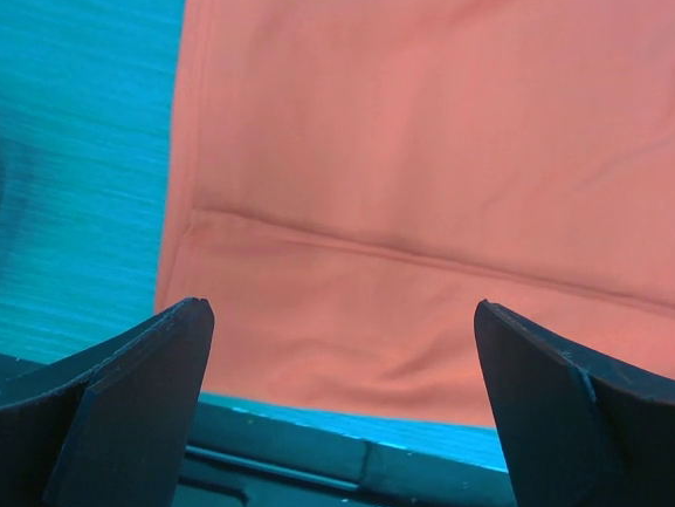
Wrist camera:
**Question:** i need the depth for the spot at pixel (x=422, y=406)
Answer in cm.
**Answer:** The spot at pixel (x=422, y=406) sits about 29.9 cm away.

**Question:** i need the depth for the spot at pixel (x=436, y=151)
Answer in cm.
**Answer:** The spot at pixel (x=436, y=151) sits about 29.5 cm away.

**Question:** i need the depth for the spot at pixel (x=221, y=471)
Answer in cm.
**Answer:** The spot at pixel (x=221, y=471) sits about 30.4 cm away.

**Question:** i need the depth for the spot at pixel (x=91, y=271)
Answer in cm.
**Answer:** The spot at pixel (x=91, y=271) sits about 29.6 cm away.

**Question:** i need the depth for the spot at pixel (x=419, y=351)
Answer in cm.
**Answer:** The spot at pixel (x=419, y=351) sits about 29.6 cm away.

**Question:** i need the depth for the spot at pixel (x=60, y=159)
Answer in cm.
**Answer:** The spot at pixel (x=60, y=159) sits about 29.4 cm away.

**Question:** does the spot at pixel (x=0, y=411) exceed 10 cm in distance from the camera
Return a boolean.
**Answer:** False

